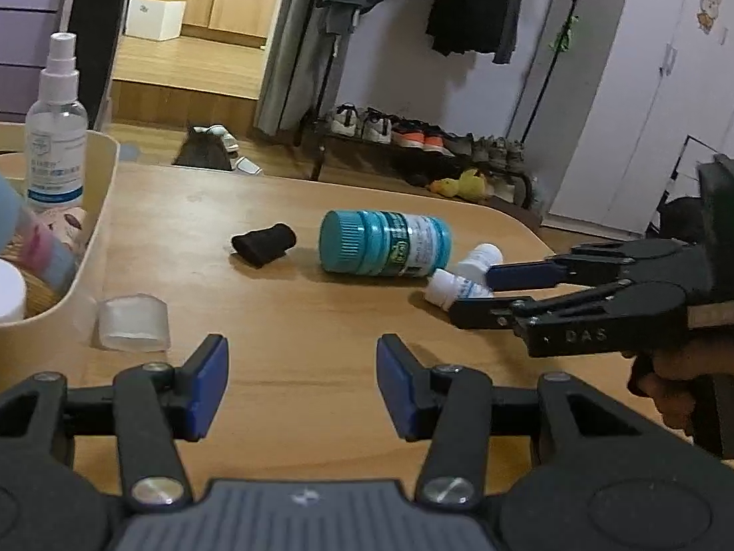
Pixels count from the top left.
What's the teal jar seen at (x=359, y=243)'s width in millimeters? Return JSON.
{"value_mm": 45}
